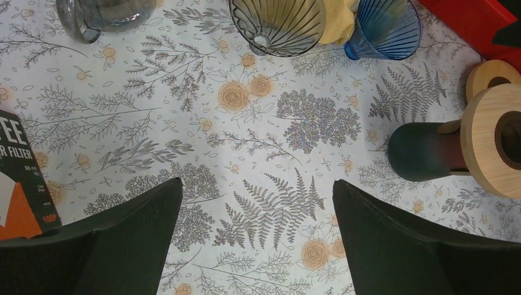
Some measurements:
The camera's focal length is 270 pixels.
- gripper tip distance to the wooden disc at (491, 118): 26 cm.
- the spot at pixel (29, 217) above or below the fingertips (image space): Below.
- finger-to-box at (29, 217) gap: 23 cm.
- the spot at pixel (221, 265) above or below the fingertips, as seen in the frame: Below.
